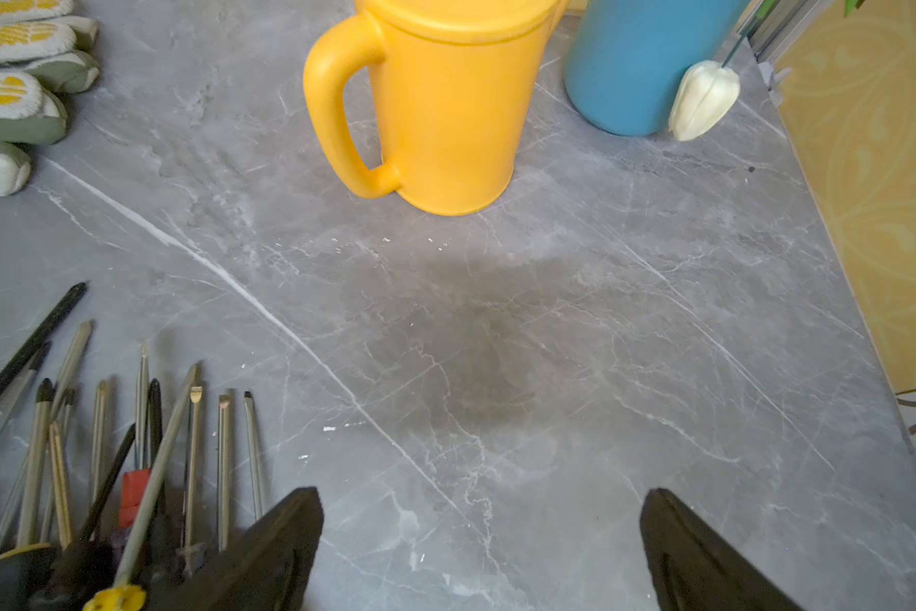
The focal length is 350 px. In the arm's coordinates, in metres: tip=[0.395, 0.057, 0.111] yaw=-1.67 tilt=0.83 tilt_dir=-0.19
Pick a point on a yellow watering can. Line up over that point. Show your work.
Yellow watering can: at (449, 56)
Going straight down, the gripper lands at: (453, 479)
Error right in the picture ≈ -0.010 m
Error up in the picture ≈ 0.156 m
Picture right, in the arm's axes = (cos(yaw), sin(yaw)) = (cos(-1.67), sin(-1.67)) = (-0.099, -0.995)
Picture up, in the arm's axes = (-sin(yaw), cos(yaw)) = (0.995, -0.099)
Move = error right × picture right + error up × picture up = -0.010 × (-0.099, -0.995) + 0.156 × (0.995, -0.099) = (0.156, -0.005) m
New position = tip + move = (0.395, 0.057) + (0.156, -0.005) = (0.551, 0.052) m
Length of the move = √(0.156² + (-0.005)²) = 0.156 m
Lined up already (within 0.02 m)? 0.156 ≥ 0.02, so no
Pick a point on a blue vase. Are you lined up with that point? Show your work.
Blue vase: at (641, 41)
Going straight down, the gripper lands at: (453, 479)
Error right in the picture ≈ 0.111 m
Error up in the picture ≈ 0.242 m
Picture right, in the arm's axes = (cos(yaw), sin(yaw)) = (cos(-1.67), sin(-1.67)) = (-0.099, -0.995)
Picture up, in the arm's axes = (-sin(yaw), cos(yaw)) = (0.995, -0.099)
Move = error right × picture right + error up × picture up = 0.111 × (-0.099, -0.995) + 0.242 × (0.995, -0.099) = (0.230, -0.134) m
New position = tip + move = (0.395, 0.057) + (0.230, -0.134) = (0.625, -0.077) m
Length of the move = √(0.230² + (-0.134)²) = 0.266 m
Lined up (within 0.02 m)? 0.266 ≥ 0.02, so no
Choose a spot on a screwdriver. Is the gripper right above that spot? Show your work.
Screwdriver: at (83, 568)
Going straight down, the gripper lands at: (453, 479)
Error right in the picture ≈ -0.157 m
Error up in the picture ≈ -0.032 m
Picture right, in the arm's axes = (cos(yaw), sin(yaw)) = (cos(-1.67), sin(-1.67)) = (-0.099, -0.995)
Picture up, in the arm's axes = (-sin(yaw), cos(yaw)) = (0.995, -0.099)
Move = error right × picture right + error up × picture up = -0.157 × (-0.099, -0.995) + (-0.032) × (0.995, -0.099) = (-0.016, 0.159) m
New position = tip + move = (0.395, 0.057) + (-0.016, 0.159) = (0.379, 0.216) m
Length of the move = √((-0.016)² + 0.159²) = 0.160 m
Lined up (within 0.02 m)? 0.160 ≥ 0.02, so no
